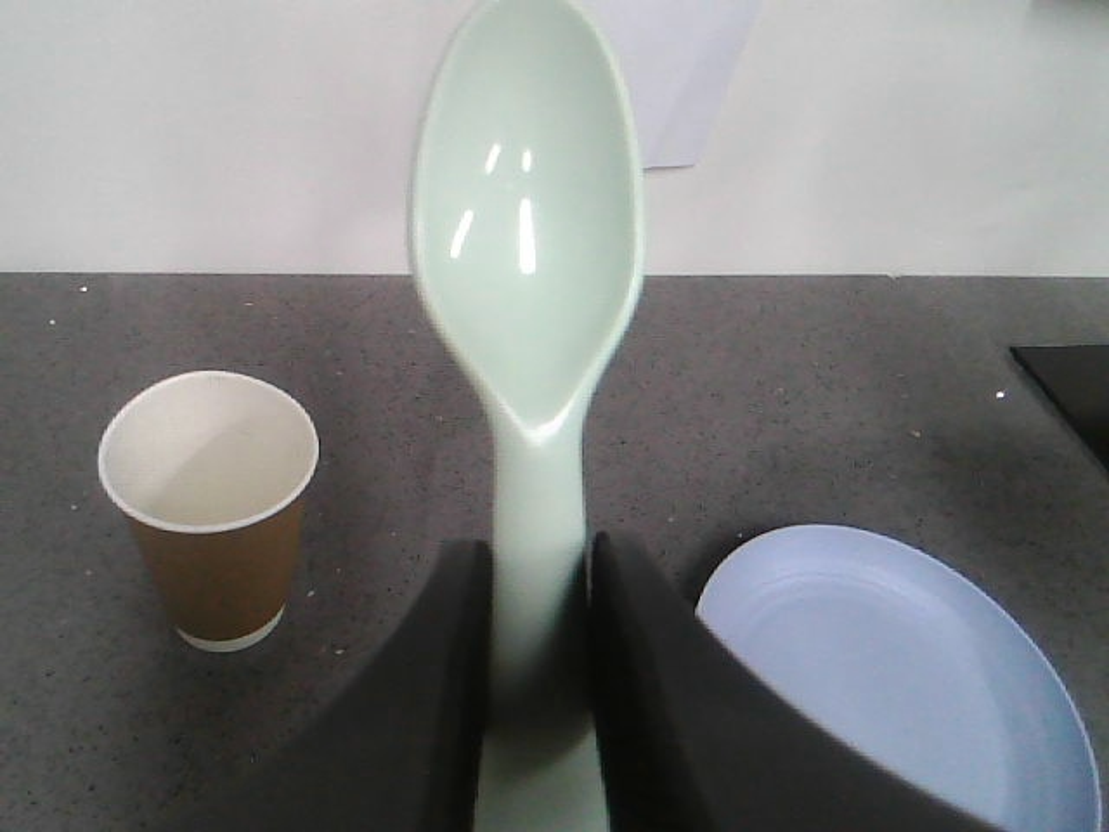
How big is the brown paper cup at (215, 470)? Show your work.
Real size ≈ 13.0 cm
Endpoints: (170, 379), (283, 607)
Size in pixels = √((283 - 170)² + (607 - 379)²) = 254 px
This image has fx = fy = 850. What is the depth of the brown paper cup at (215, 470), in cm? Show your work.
Depth = focal length · real size / size in pixels = 850 · 13.0 / 254 = 43.5 cm
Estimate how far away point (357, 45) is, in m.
0.544
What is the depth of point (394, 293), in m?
0.663
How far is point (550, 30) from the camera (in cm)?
14.3
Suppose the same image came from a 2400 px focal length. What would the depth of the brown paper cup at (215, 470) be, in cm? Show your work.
Depth = focal length · real size / size in pixels = 2400 · 13.0 / 254 = 122.8 cm
